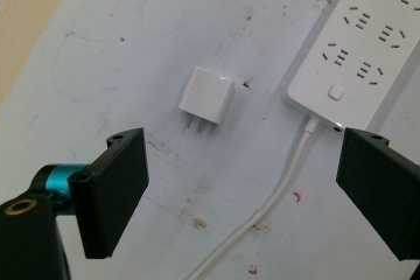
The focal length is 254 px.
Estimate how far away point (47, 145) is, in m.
0.299
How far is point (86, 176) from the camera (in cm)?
7.1
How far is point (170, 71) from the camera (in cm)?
29.2
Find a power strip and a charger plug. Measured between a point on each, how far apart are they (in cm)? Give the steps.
Power strip: pixel (363, 55), depth ≈ 24.8 cm
Charger plug: pixel (204, 96), depth ≈ 27.1 cm
Offset in the image plane ≈ 16.2 cm
Depth offset = 27.1 - 24.8 = 2.3 cm
Distance = sqrt(offset in the image plane^2 + depth offset^2) = sqrt(16.2^2 + 2.3^2) = 16.4 cm
